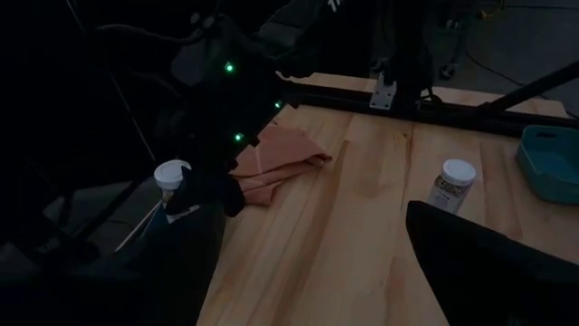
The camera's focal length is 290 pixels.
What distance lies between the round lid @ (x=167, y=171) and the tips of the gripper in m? 0.303
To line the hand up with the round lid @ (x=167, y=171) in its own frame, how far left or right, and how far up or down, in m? left by 0.165 / down by 0.076
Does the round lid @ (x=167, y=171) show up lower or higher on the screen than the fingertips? higher
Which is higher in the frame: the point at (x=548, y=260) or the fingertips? the fingertips
